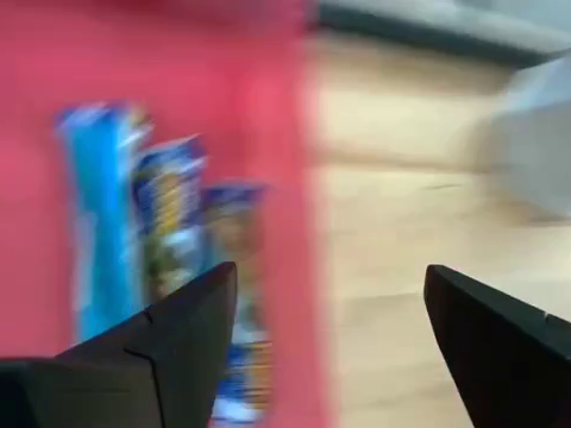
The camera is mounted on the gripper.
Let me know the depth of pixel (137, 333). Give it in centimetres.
6.6 cm
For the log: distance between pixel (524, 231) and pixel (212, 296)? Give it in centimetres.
29.7 cm
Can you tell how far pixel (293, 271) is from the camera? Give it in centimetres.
23.0 cm
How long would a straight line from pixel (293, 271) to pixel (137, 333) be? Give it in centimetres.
16.7 cm
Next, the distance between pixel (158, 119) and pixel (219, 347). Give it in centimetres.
15.3 cm
